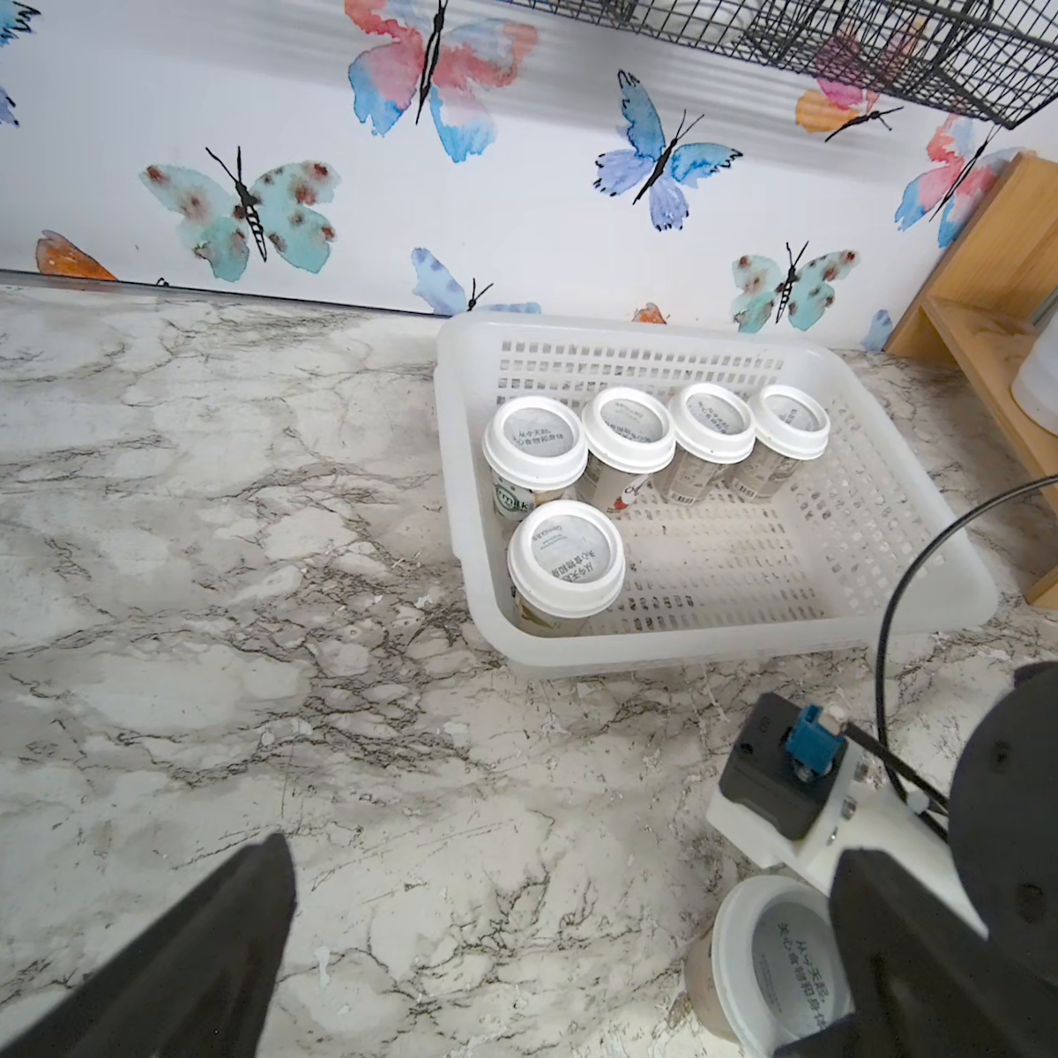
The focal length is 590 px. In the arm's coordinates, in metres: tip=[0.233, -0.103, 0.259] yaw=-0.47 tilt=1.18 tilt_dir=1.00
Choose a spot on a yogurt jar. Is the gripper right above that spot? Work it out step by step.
Yogurt jar: at (566, 567)
Spot straight below the gripper: (440, 1003)
Offset right in the picture ≈ 0.042 m
Offset up in the picture ≈ 0.183 m
Picture right, in the arm's axes = (cos(yaw), sin(yaw)) = (cos(-0.47), sin(-0.47)) = (0.892, -0.453)
Picture up, in the arm's axes = (-sin(yaw), cos(yaw)) = (0.453, 0.892)
Move = offset right * picture right + offset up * picture up = 0.042 * (0.892, -0.453) + 0.183 * (0.453, 0.892) = (0.120, 0.144) m
New position = tip + move = (0.233, -0.103) + (0.120, 0.144) = (0.353, 0.041) m
Length of the move = sqrt(0.120^2 + 0.144^2) = 0.187 m
Lined up (within 0.02 m)? 0.187 >= 0.02, so no
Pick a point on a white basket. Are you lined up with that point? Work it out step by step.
White basket: at (772, 578)
Spot straight below the gripper: (440, 1003)
Offset right in the picture ≈ 0.235 m
Offset up in the picture ≈ 0.263 m
Picture right, in the arm's axes = (cos(yaw), sin(yaw)) = (cos(-0.47), sin(-0.47)) = (0.892, -0.453)
Picture up, in the arm's axes = (-sin(yaw), cos(yaw)) = (0.453, 0.892)
Move = offset right * picture right + offset up * picture up = 0.235 * (0.892, -0.453) + 0.263 * (0.453, 0.892) = (0.329, 0.128) m
New position = tip + move = (0.233, -0.103) + (0.329, 0.128) = (0.562, 0.025) m
Length of the move = sqrt(0.329^2 + 0.128^2) = 0.353 m
Lined up (within 0.02 m)? 0.353 >= 0.02, so no
